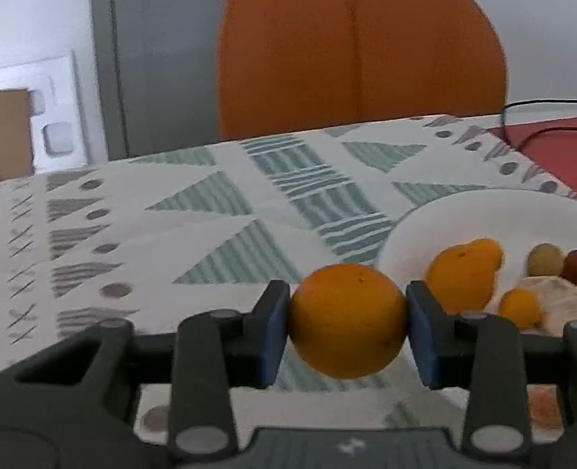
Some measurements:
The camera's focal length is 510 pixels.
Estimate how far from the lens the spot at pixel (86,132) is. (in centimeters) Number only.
155.1

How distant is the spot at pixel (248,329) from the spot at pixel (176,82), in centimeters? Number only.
159.2

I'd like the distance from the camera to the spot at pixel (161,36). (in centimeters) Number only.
147.6

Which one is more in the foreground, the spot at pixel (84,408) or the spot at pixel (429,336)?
spot at pixel (84,408)

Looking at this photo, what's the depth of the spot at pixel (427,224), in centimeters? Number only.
30.0

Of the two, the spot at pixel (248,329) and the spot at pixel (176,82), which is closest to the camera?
spot at pixel (248,329)

